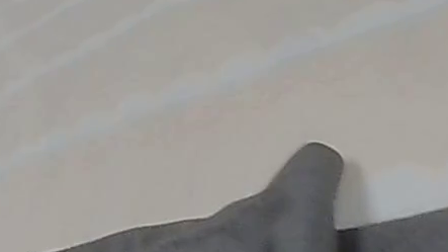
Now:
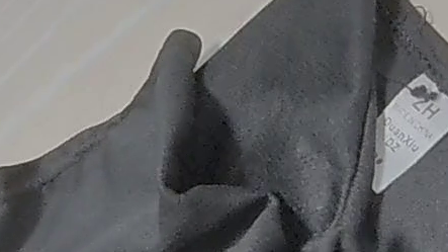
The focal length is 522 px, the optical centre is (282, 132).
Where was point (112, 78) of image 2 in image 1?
[214, 151]
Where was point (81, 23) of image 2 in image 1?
[173, 35]
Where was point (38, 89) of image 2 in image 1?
[99, 108]
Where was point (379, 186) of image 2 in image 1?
out of view
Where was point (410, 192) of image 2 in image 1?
out of view
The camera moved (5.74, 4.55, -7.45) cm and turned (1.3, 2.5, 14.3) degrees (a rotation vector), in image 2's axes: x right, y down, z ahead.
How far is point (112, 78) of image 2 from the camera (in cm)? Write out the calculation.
Same point in image 1: (214, 151)
Lens distortion: too large to triangulate
Depth by eye ≈ 26.0 cm
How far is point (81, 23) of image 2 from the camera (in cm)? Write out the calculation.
Same point in image 1: (173, 35)
Lens distortion: too large to triangulate
Depth by eye ≈ 32.9 cm
